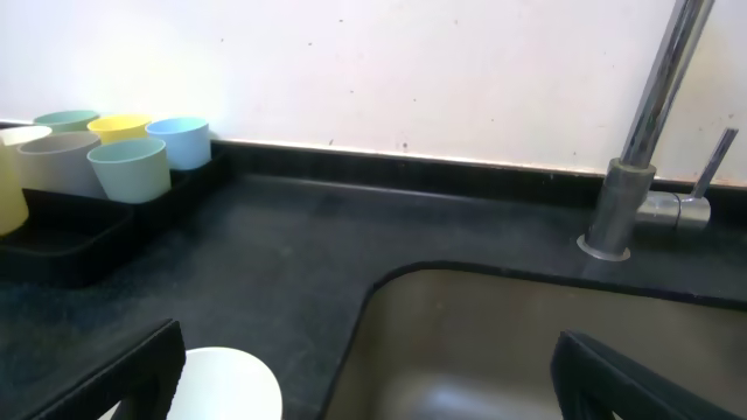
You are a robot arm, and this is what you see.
The white cup near x=228, y=385 stays put; if you carried the faucet near x=654, y=106 there, would you move it right or left across the image?
[a] right
[b] left

b

Which way, closer to the camera or farther from it, must the faucet near x=654, y=106 be carried to arrive at the white cup near x=228, y=385?
[a] farther
[b] closer

b

Moving the white cup near x=228, y=385 toward the faucet near x=654, y=106: up or down, as seen in the picture?
[a] up
[b] down

a

